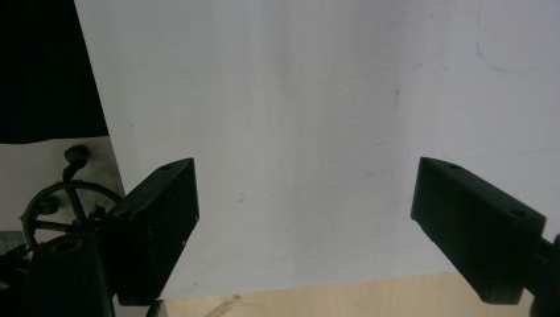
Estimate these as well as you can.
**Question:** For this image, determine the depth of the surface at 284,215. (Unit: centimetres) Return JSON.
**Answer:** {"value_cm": 25.7}

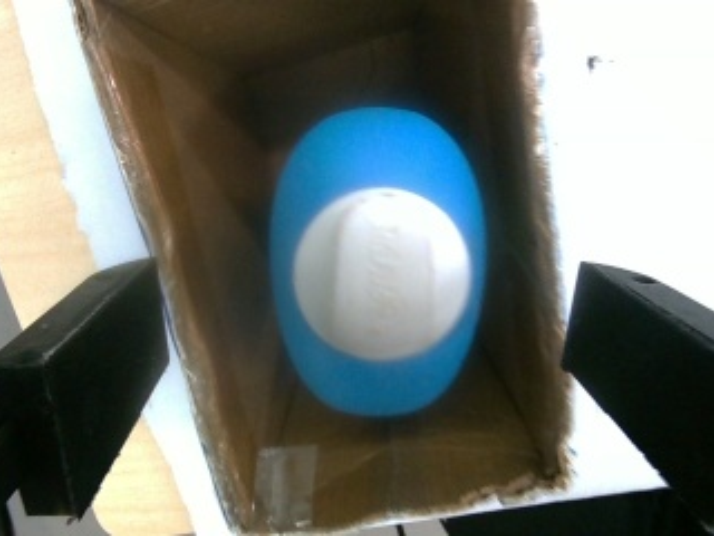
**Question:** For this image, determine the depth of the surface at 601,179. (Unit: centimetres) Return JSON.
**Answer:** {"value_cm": 27.3}

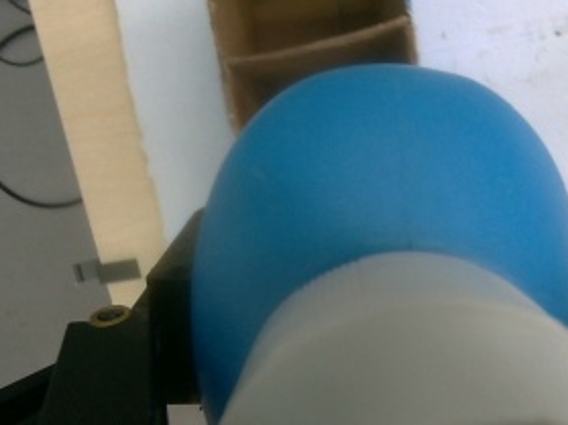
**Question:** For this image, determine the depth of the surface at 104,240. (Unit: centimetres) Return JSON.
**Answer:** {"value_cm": 43.5}

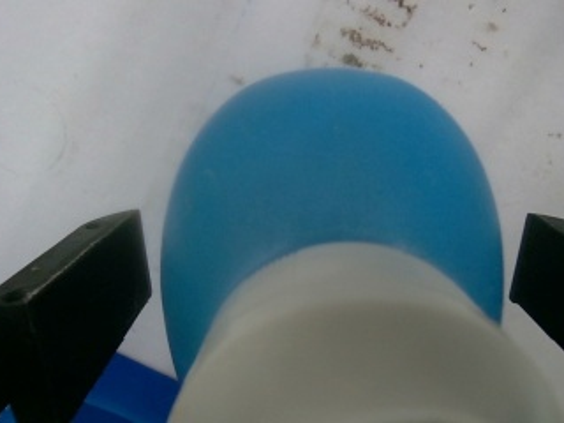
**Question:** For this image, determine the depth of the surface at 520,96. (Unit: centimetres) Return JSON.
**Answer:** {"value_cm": 20.0}

